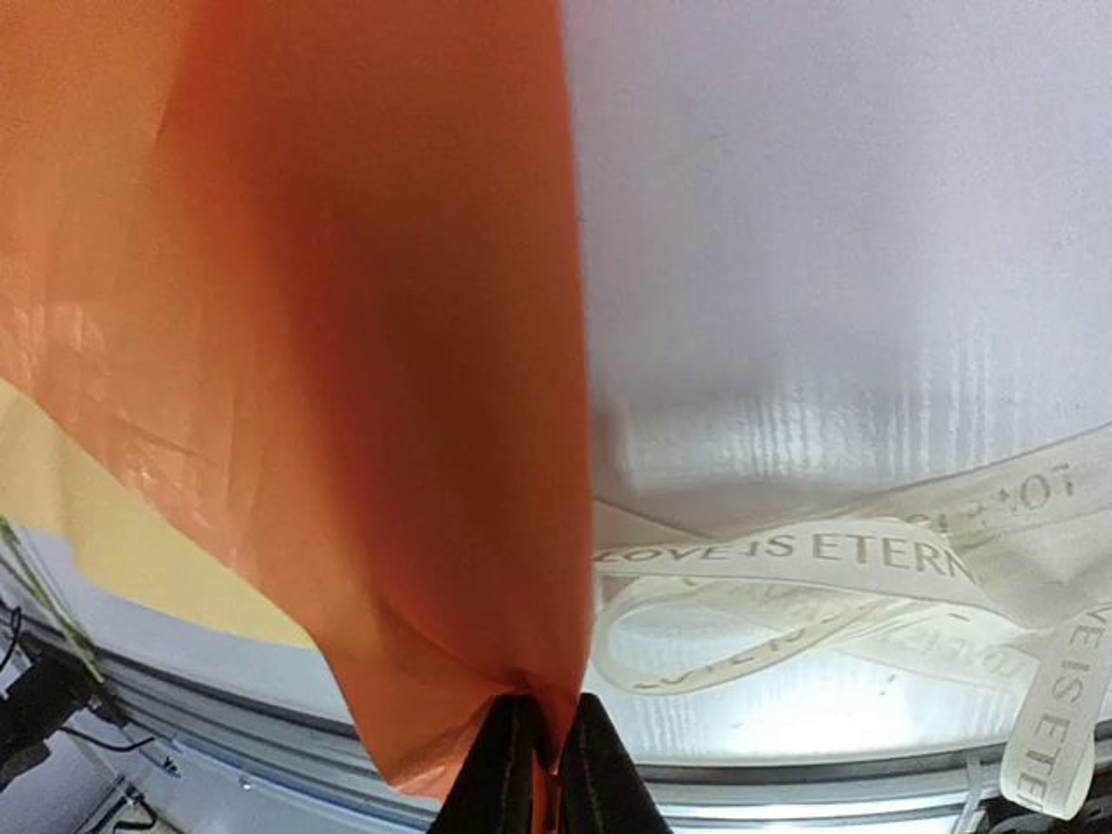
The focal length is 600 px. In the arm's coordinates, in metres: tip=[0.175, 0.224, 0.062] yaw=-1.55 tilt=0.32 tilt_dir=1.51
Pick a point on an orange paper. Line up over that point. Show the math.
Orange paper: pixel (291, 259)
Where the gripper would land: (634, 506)
Gap right in the picture ≈ -0.091 m
Gap up in the picture ≈ 0.064 m
Picture right, in the arm's axes = (cos(yaw), sin(yaw)) = (cos(-1.55), sin(-1.55)) = (0.021, -1.000)
Picture up, in the arm's axes = (-sin(yaw), cos(yaw)) = (1.000, 0.021)
Move = gap right · picture right + gap up · picture up = -0.091 · (0.021, -1.000) + 0.064 · (1.000, 0.021) = (0.062, 0.092) m
Target = tip + move = (0.175, 0.224) + (0.062, 0.092) = (0.237, 0.316) m
Length of the move = √(0.062² + 0.092²) = 0.111 m
Already lined up (within 0.02 m)? 0.111 ≥ 0.02, so no
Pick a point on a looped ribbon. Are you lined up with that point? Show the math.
Looped ribbon: pixel (970, 577)
Where the gripper would land: (634, 506)
Gap right in the picture ≈ 0.097 m
Gap up in the picture ≈ -0.008 m
Picture right, in the arm's axes = (cos(yaw), sin(yaw)) = (cos(-1.55), sin(-1.55)) = (0.021, -1.000)
Picture up, in the arm's axes = (-sin(yaw), cos(yaw)) = (1.000, 0.021)
Move = gap right · picture right + gap up · picture up = 0.097 · (0.021, -1.000) + (-0.008) · (1.000, 0.021) = (-0.006, -0.097) m
Target = tip + move = (0.175, 0.224) + (-0.006, -0.097) = (0.169, 0.127) m
Length of the move = √((-0.006)² + (-0.097)²) = 0.097 m
Lined up (within 0.02 m)? 0.097 ≥ 0.02, so no
